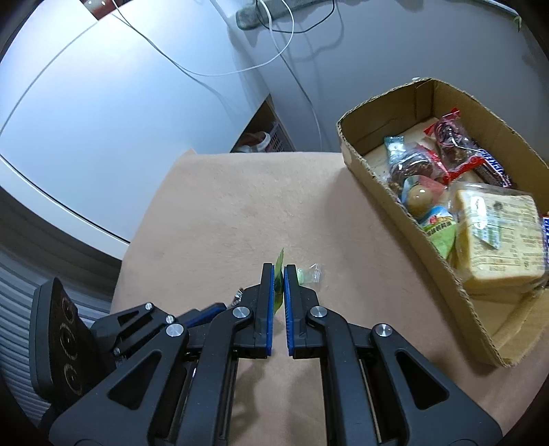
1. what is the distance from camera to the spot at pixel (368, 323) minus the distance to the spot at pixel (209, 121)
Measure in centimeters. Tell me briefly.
Close to -33.3 centimeters.
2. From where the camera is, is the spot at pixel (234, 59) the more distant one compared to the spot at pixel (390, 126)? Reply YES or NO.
YES
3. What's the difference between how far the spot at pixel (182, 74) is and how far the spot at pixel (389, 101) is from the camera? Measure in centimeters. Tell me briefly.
Depth difference is 19.5 centimeters.
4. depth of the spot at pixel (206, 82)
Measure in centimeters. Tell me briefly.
It's about 43.8 centimeters away.
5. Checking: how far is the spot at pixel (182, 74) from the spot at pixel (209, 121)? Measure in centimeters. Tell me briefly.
Straight line: 14.7 centimeters.
